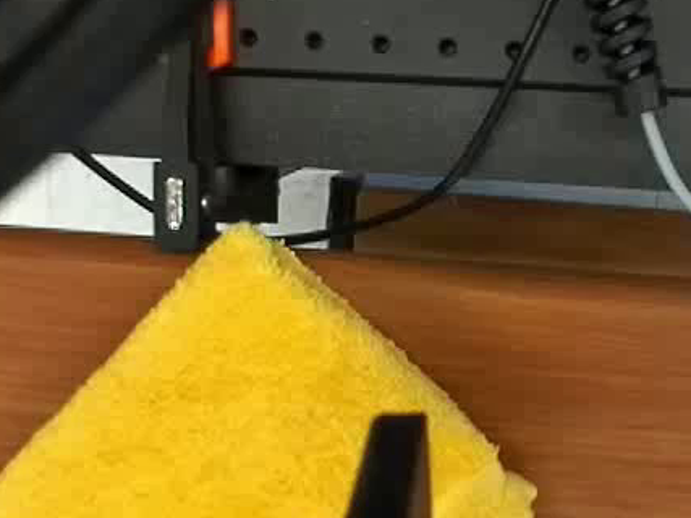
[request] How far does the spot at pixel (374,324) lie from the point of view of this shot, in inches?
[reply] Around 17.2 inches.
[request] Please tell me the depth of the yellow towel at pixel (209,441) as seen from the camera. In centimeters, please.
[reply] Around 43.2 centimeters.
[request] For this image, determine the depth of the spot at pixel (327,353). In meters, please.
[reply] Around 0.411 meters.
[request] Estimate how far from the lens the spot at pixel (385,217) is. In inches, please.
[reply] Around 18.9 inches.
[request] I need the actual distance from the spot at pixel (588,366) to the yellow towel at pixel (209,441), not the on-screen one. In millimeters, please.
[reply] Around 137 millimeters.
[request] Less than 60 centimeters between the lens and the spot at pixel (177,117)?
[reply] Yes.
